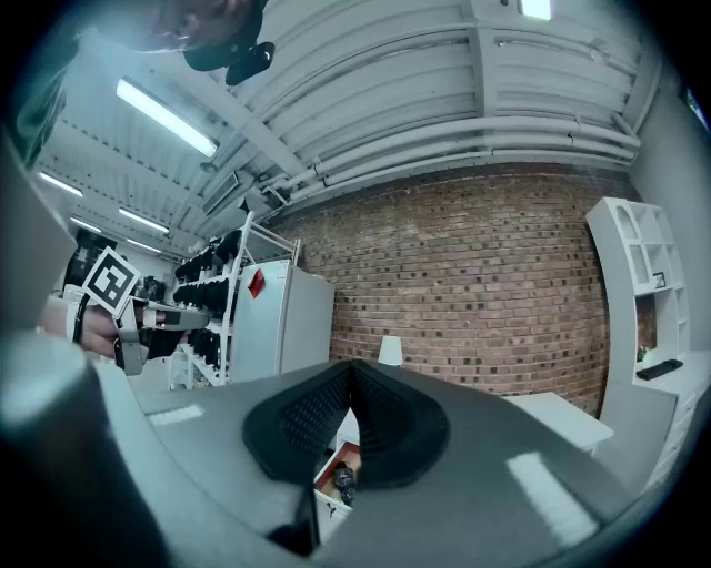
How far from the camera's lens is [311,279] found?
43.63 inches

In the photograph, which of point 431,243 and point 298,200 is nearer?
point 431,243

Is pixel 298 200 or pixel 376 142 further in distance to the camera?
pixel 298 200

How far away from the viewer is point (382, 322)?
46.31 inches

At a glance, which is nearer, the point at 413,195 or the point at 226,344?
the point at 226,344

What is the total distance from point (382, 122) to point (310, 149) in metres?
0.782

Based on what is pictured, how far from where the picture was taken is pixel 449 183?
1.183m

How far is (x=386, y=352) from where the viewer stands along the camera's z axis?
0.979 m

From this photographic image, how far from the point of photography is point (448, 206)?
1149 millimetres

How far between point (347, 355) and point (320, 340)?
0.858 ft

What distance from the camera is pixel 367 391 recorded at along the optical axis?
3.49 inches

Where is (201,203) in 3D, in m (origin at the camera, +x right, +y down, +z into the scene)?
(-2.516, -1.227, 2.130)

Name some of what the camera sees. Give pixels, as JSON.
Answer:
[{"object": "umbrella", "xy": [342, 478]}]

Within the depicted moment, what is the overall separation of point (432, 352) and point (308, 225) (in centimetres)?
170.6

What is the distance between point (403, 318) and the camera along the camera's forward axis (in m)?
1.114

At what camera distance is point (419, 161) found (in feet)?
3.835

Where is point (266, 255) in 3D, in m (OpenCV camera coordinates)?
(-0.964, -0.235, 1.773)

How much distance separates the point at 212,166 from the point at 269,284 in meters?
1.488
